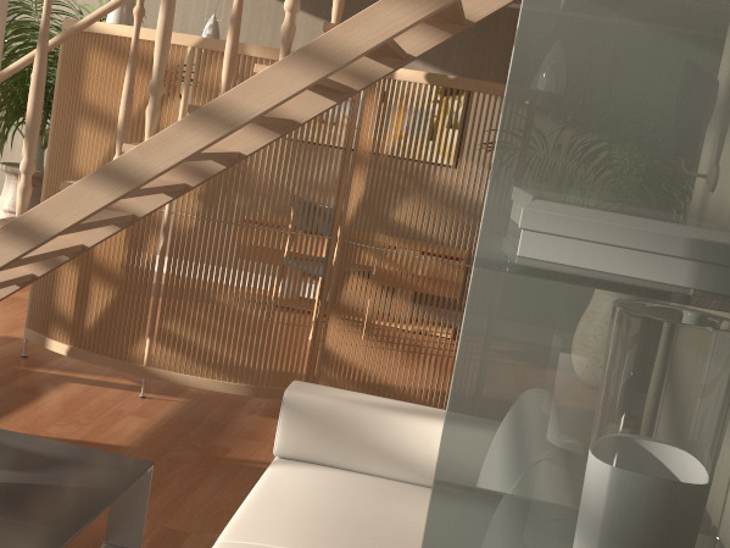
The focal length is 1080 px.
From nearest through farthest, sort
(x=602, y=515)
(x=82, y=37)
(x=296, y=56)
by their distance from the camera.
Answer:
(x=602, y=515) < (x=296, y=56) < (x=82, y=37)

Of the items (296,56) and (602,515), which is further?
(296,56)

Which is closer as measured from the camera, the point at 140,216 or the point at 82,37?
the point at 140,216

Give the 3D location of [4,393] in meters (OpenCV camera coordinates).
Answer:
(-1.56, 0.52, 4.60)

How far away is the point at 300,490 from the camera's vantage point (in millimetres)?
2910

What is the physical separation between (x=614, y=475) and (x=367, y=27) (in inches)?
106

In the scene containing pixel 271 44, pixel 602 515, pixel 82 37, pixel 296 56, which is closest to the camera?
pixel 602 515

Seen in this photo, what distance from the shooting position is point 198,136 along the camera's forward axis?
11.8 feet

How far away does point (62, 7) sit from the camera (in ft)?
27.1

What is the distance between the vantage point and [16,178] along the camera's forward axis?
7.12m

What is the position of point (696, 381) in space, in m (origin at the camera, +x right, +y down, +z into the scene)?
(0.29, 0.10, 0.97)

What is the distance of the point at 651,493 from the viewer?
0.99m

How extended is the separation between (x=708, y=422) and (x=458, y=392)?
222 millimetres

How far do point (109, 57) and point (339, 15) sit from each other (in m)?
1.12

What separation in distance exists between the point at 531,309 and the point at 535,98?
188 millimetres

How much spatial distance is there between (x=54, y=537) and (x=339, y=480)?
0.83 metres

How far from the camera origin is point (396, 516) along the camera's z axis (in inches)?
111

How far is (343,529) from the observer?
267cm

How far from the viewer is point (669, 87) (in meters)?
0.95

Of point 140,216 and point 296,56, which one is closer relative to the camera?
point 296,56

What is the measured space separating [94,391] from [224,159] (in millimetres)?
1318

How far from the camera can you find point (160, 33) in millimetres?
3592

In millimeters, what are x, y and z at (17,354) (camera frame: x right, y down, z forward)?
(-1713, 397, 5261)
